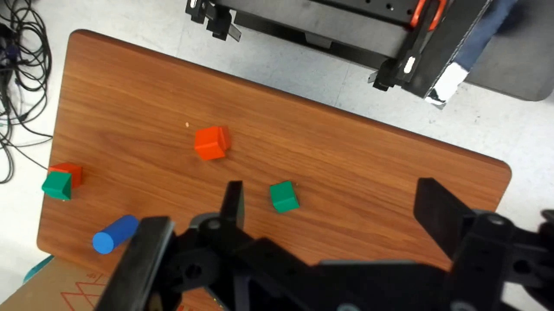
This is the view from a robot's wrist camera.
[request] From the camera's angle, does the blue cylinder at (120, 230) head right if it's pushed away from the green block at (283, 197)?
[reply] No
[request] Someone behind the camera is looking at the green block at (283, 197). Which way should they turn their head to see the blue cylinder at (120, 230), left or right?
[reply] Left
